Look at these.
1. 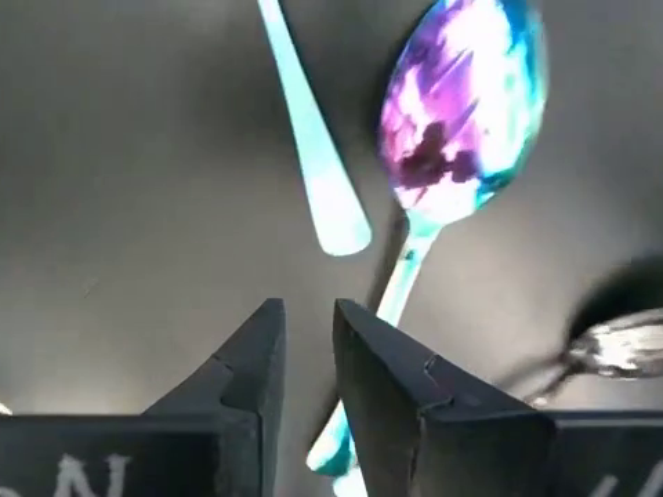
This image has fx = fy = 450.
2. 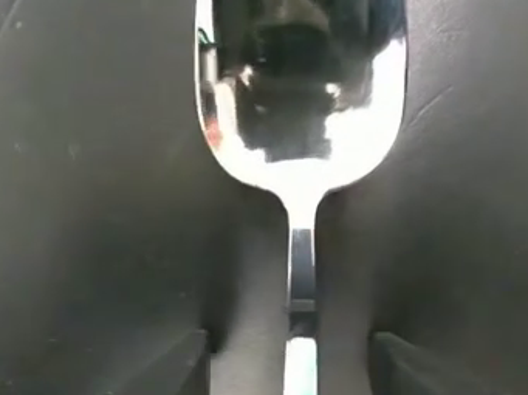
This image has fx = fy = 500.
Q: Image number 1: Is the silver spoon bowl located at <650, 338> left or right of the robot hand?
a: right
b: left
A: a: right
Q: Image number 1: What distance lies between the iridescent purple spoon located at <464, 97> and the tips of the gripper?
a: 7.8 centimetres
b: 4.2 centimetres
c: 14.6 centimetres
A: a: 7.8 centimetres
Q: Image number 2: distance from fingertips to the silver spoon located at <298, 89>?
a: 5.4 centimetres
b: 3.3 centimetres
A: a: 5.4 centimetres
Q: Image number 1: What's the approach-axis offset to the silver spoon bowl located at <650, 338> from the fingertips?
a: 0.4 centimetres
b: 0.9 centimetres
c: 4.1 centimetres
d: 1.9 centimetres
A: c: 4.1 centimetres
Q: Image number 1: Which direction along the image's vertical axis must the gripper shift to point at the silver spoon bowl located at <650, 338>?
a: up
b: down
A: b: down
